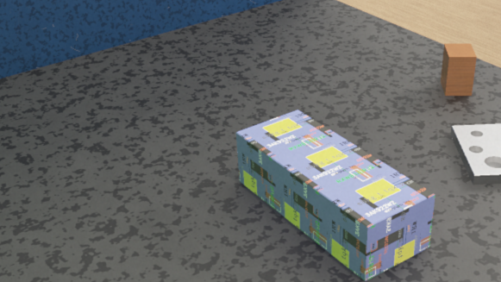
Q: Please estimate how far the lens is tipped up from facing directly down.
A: about 60 degrees
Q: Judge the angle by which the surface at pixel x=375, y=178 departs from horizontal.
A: about 0 degrees
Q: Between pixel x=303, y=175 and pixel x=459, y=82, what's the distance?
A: about 32.9 centimeters
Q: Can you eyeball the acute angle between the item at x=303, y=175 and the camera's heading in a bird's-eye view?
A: about 32 degrees
